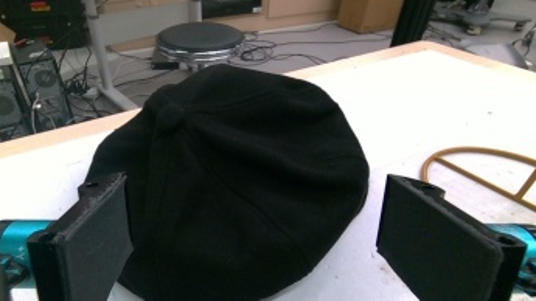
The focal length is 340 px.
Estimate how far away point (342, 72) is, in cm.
54.9
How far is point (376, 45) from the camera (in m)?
2.527
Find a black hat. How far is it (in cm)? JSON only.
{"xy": [236, 152], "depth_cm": 22.2}
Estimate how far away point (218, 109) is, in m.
0.244
